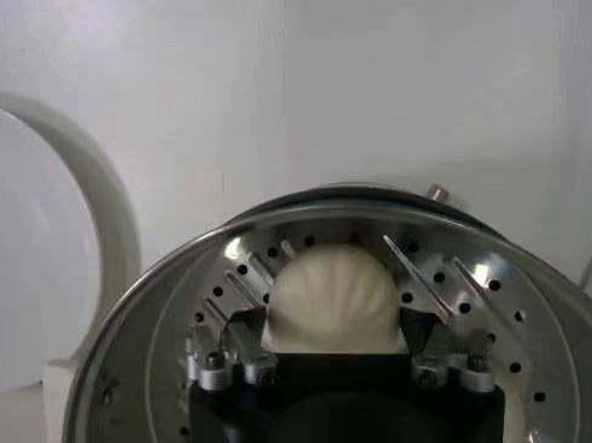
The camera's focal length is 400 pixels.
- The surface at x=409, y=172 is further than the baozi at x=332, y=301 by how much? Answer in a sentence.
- The distance from the camera to the surface at x=409, y=172 exceeds that to the baozi at x=332, y=301 by 149 mm.
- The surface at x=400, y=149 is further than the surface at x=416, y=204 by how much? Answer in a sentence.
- The distance from the camera to the surface at x=400, y=149 exceeds that to the surface at x=416, y=204 by 192 mm.
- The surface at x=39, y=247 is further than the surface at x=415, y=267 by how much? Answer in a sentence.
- The distance from the camera to the surface at x=39, y=247 exceeds that to the surface at x=415, y=267 by 198 mm.
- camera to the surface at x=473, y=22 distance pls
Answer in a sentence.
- The surface at x=473, y=22 sits 341 mm from the camera.
